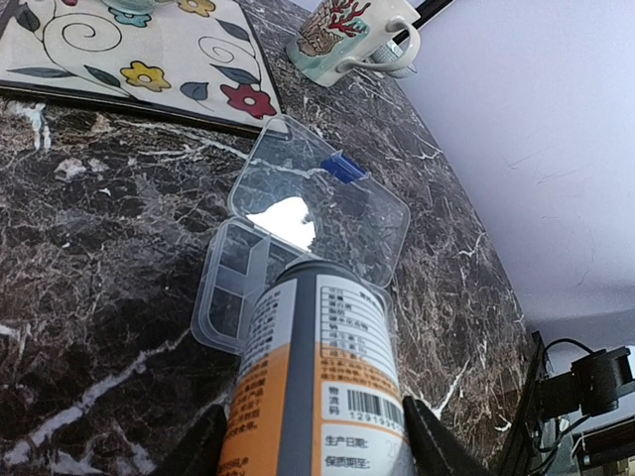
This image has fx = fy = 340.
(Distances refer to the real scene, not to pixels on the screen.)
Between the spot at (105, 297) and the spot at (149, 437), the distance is 6 centimeters.
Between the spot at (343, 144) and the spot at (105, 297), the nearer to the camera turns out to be the spot at (105, 297).
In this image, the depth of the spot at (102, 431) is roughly 10 centimeters.
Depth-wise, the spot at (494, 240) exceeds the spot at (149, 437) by 51 centimeters.
